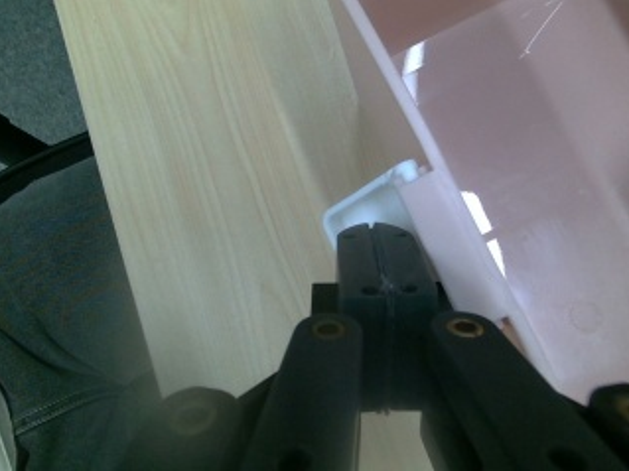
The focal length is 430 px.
**How far does the surface at (107, 103) lie from the point of view of this shot? Round it.**
0.25 meters

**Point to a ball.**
not visible

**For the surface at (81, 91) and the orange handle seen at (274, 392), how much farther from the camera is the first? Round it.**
not in view

